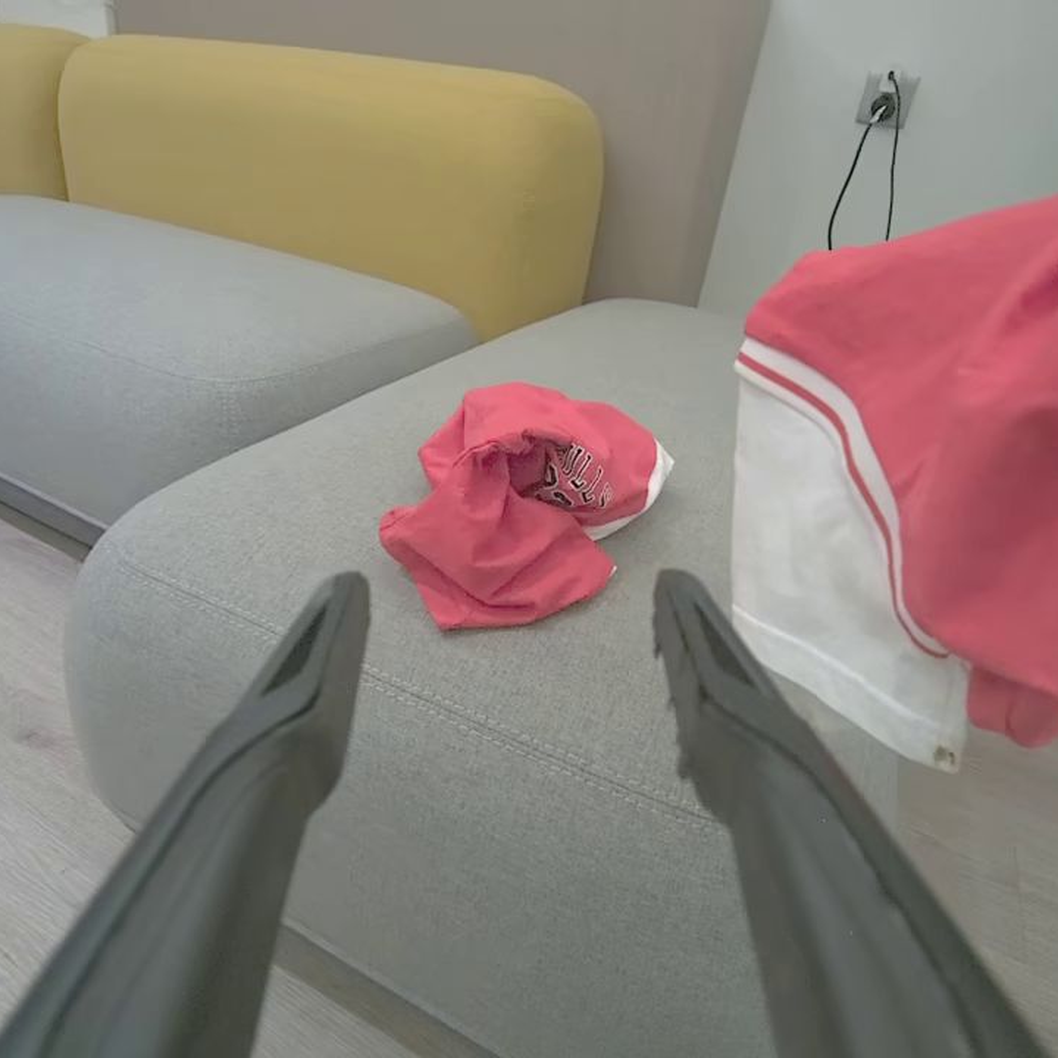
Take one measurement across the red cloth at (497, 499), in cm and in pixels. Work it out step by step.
Actual size ≈ 15.1 cm
Edges: (419, 454), (613, 567)
Size in the image = √((613 - 419)² + (567 - 454)²) = 225 px
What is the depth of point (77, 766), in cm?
70.2
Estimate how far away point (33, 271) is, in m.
0.947
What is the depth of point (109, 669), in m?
0.481
